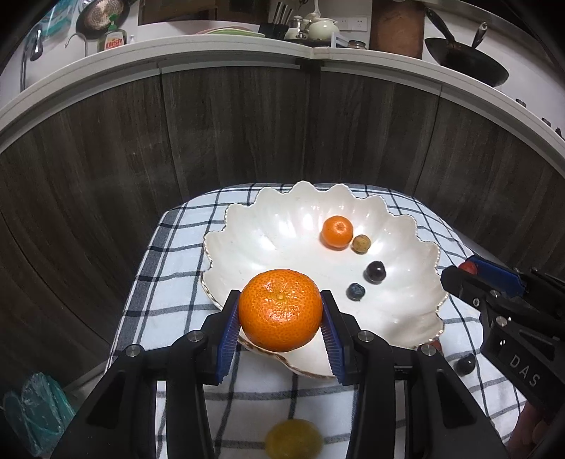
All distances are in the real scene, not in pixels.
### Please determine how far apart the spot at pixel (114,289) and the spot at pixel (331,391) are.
Close to 51.3 centimeters.

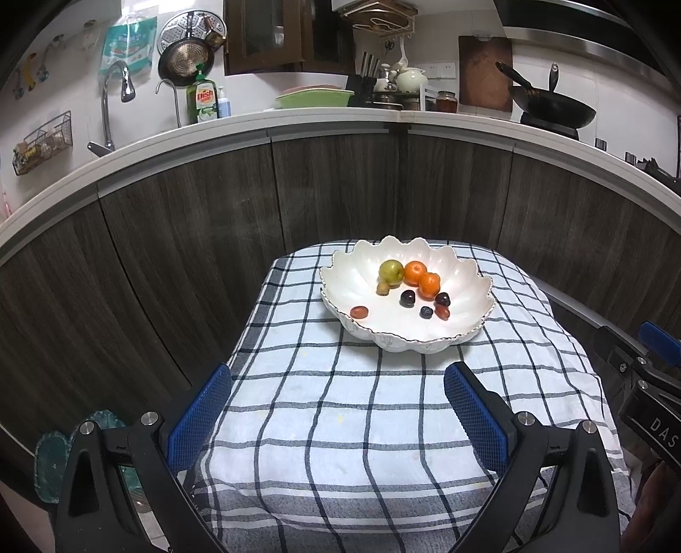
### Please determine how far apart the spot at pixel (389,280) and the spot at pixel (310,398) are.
Close to 25.5 centimeters.

